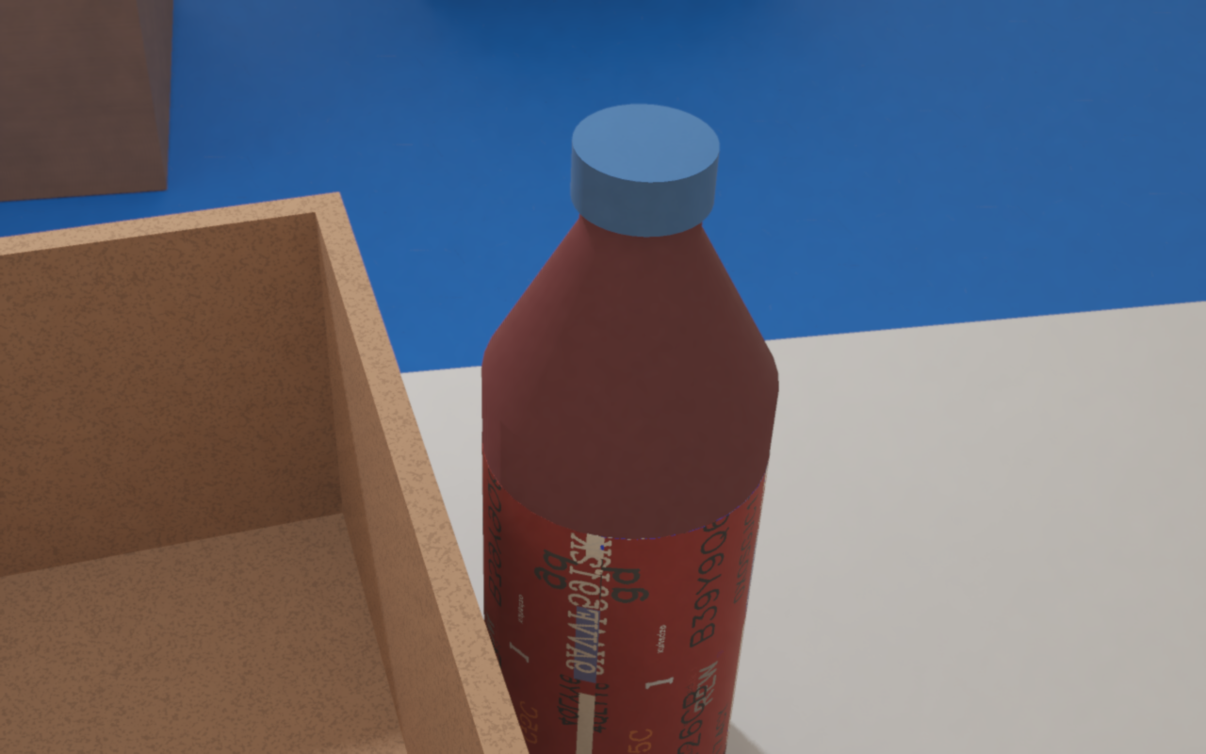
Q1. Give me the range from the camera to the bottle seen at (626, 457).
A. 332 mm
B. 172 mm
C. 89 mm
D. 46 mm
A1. A

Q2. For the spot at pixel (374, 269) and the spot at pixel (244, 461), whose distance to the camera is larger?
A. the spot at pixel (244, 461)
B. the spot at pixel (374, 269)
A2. B

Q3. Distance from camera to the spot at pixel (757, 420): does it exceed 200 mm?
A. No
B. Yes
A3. B

